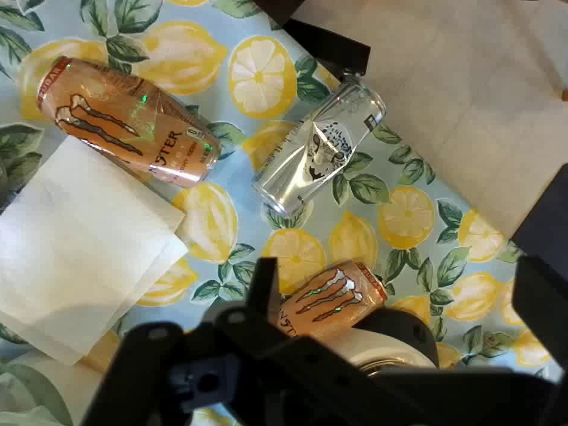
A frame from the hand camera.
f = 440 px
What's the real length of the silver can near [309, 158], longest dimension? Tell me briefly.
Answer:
Measured along its longest side, the silver can near [309, 158] is about 15.3 cm.
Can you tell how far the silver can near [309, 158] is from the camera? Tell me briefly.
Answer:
The distance from the camera to the silver can near [309, 158] is 43.1 cm.
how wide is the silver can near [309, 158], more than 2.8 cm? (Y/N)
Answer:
Y
